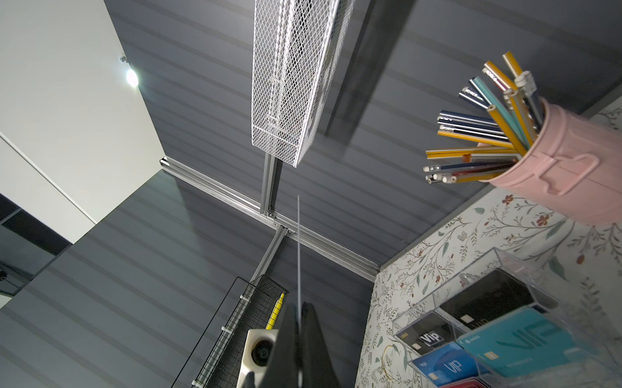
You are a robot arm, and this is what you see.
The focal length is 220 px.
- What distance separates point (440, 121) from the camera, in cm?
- ~32.2 centimeters.
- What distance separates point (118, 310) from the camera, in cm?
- ~60.7 centimeters.
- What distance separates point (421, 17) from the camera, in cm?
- ~33.2 centimeters.
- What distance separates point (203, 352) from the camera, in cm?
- ~60.8 centimeters.
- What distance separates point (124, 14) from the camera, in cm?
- ~50.1 centimeters.
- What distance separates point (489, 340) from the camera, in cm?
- ~23.8 centimeters.
